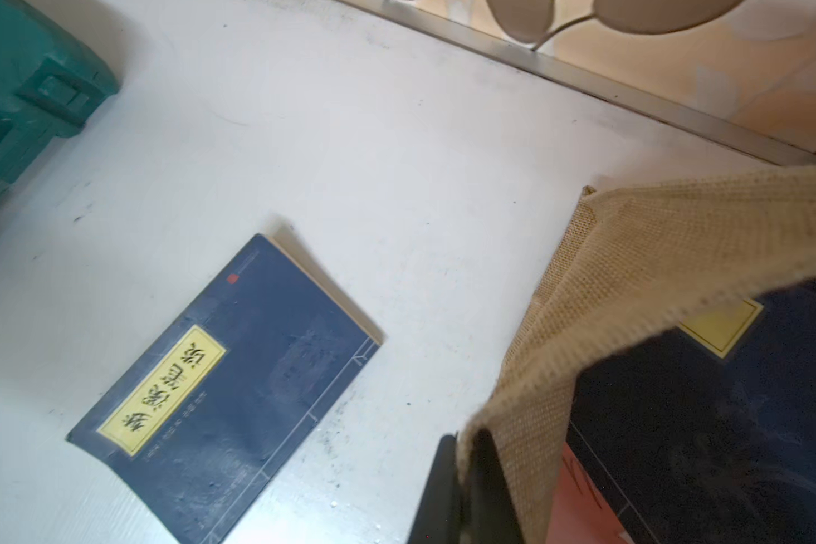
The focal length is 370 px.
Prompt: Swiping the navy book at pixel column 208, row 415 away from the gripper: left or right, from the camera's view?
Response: left

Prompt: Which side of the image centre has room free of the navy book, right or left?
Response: right

